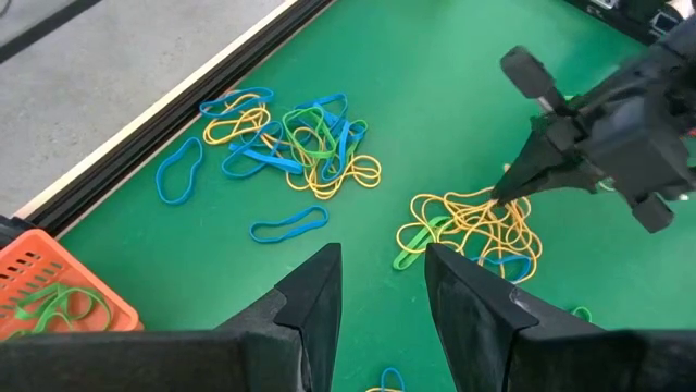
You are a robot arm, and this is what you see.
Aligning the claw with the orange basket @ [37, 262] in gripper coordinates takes 26 cm left and 9 cm down.
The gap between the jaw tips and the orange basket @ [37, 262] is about 31 cm.
